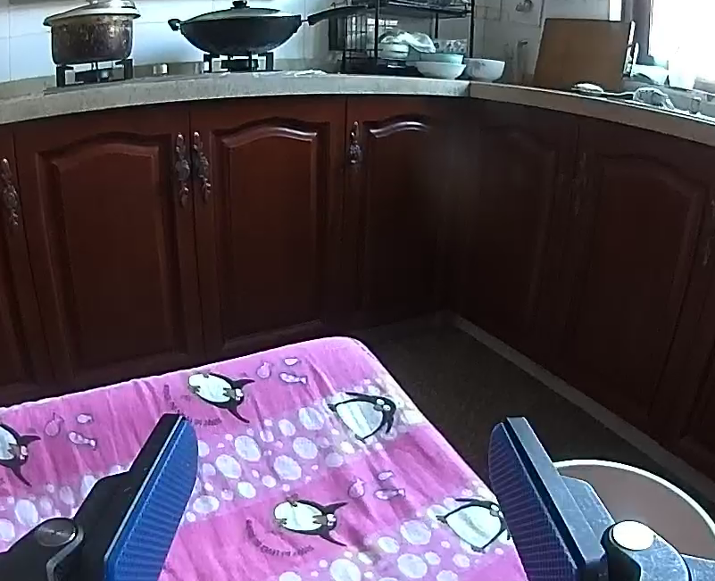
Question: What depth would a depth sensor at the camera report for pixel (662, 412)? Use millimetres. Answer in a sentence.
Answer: It's about 1134 millimetres away.

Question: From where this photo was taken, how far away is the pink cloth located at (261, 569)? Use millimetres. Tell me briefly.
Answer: Roughly 337 millimetres.

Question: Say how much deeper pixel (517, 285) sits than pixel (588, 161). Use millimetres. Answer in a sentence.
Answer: Pixel (517, 285) is farther by 306 millimetres.

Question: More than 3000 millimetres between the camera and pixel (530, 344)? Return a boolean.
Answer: False

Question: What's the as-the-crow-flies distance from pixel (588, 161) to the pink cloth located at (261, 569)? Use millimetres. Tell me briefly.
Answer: ~1170 millimetres

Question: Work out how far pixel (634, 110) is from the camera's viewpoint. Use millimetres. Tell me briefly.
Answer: Looks like 1045 millimetres.

